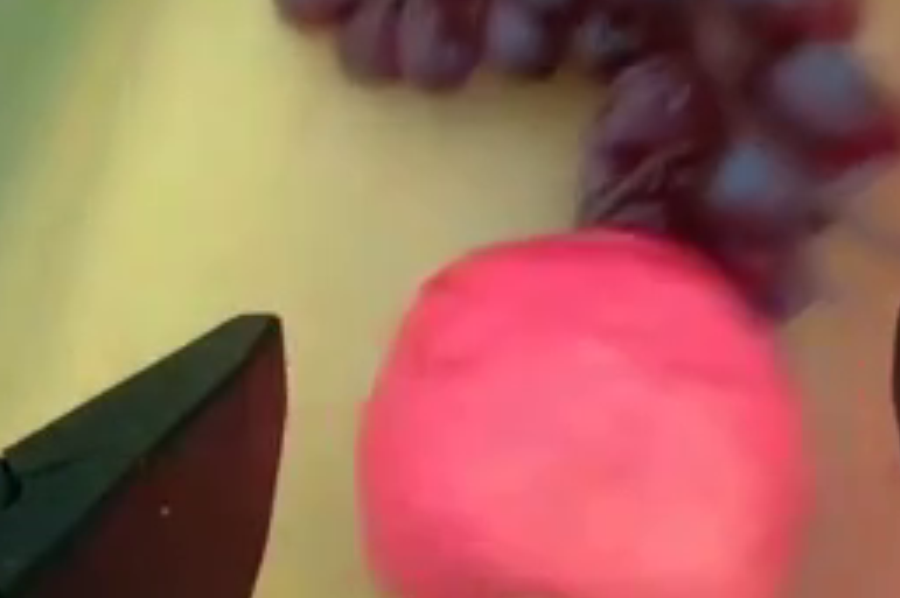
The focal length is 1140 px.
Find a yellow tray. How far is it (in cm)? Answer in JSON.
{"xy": [120, 173], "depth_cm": 24.4}
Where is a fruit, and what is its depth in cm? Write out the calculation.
Position in the image: (579, 431)
Endpoints: (358, 458), (807, 458)
Size in pixels = 807 - 358 = 449 px
True size ≈ 6.4 cm
Distance = focal length · true size / size in pixels = 1140 · 6.4 / 449 = 16.2 cm
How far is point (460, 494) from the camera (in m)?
0.150
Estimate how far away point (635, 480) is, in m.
0.152
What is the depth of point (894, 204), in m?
0.211
